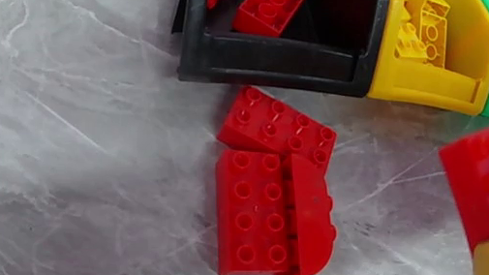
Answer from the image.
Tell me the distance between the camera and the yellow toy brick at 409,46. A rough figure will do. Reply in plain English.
Maybe 26 centimetres.
